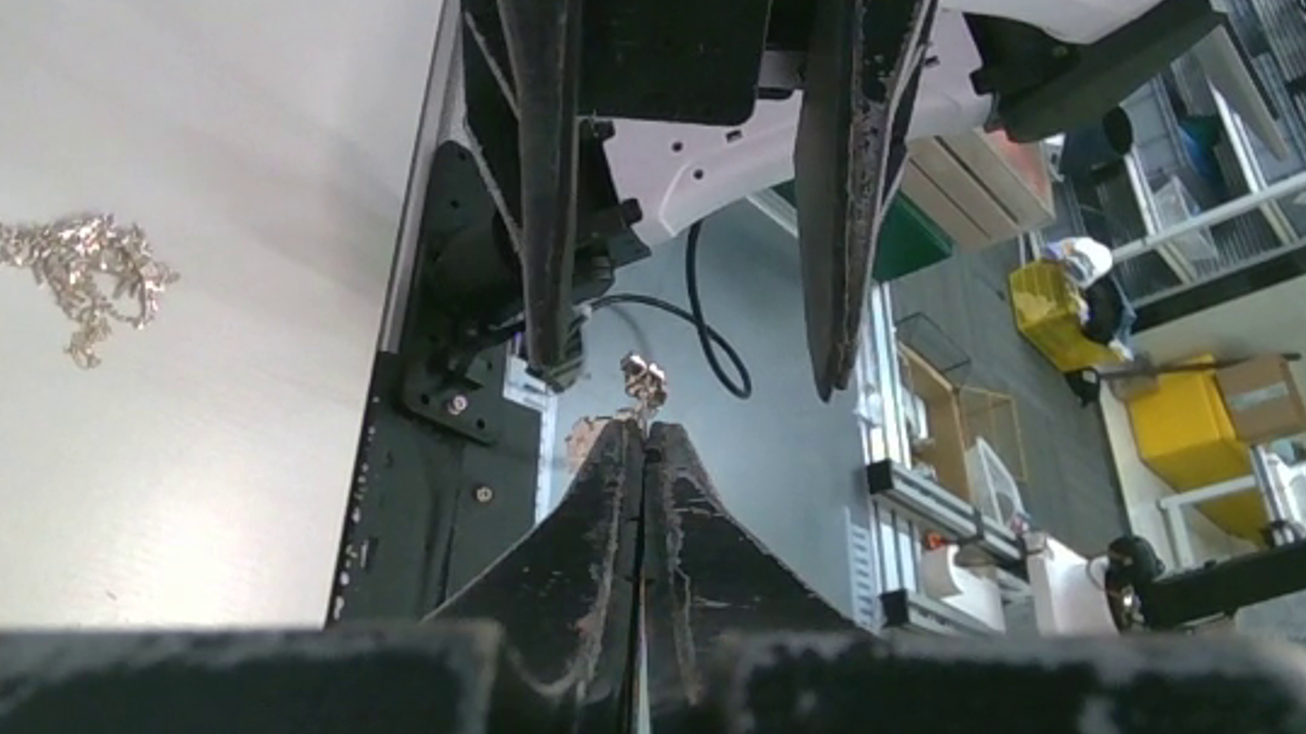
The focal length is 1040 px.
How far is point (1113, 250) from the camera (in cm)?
407.8
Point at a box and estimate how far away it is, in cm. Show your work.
Position in the image: (1258, 391)
Edges: (1249, 359), (1277, 436)
Apparent size = √((1277 − 1249)² + (436 − 359)²) = 82 px
True size ≈ 32.6 cm
Distance = focal length × true size ÷ apparent size = 1040 × 32.6 ÷ 82 = 413.5 cm
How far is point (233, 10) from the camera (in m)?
0.598
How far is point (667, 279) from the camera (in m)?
0.824
